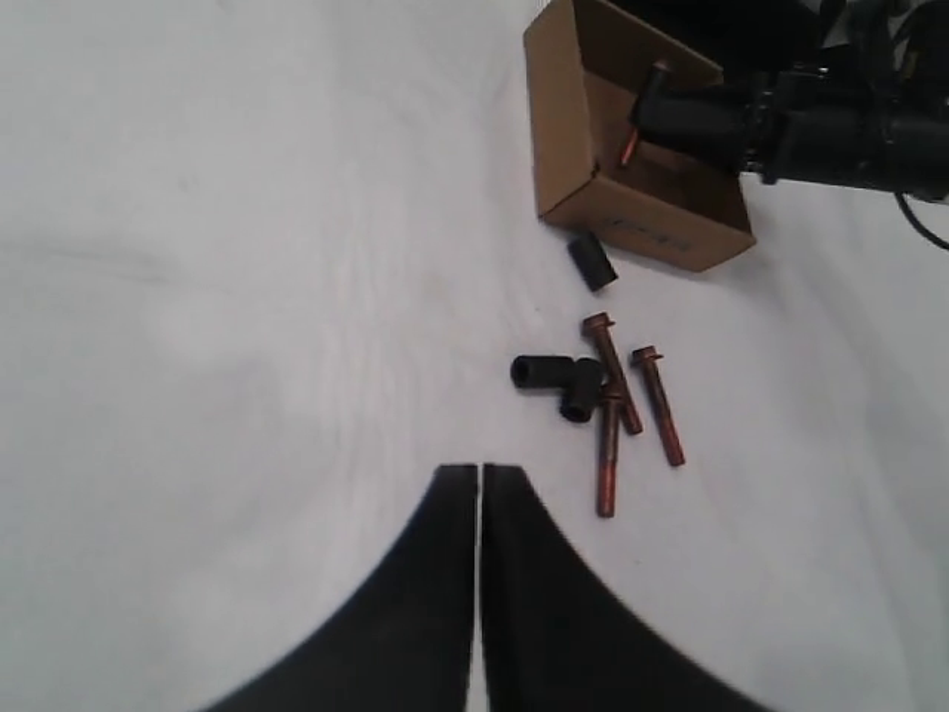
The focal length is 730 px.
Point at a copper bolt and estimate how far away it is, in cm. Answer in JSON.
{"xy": [644, 359], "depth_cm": 44.7}
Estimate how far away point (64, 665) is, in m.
0.24
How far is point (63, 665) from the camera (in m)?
0.24
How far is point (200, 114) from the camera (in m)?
0.35
